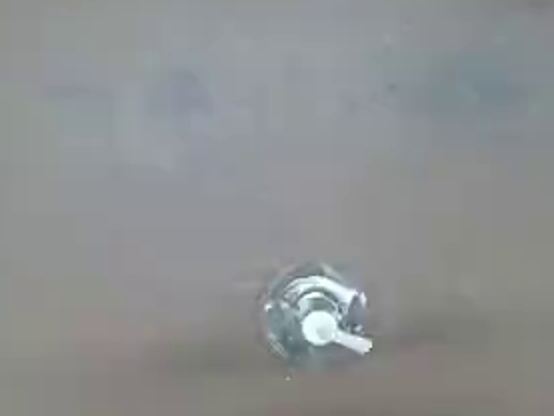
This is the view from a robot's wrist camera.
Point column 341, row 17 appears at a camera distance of 601 millimeters.
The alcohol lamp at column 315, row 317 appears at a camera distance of 523 millimeters.
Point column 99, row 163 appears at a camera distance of 595 millimeters.
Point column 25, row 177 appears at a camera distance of 592 millimeters.
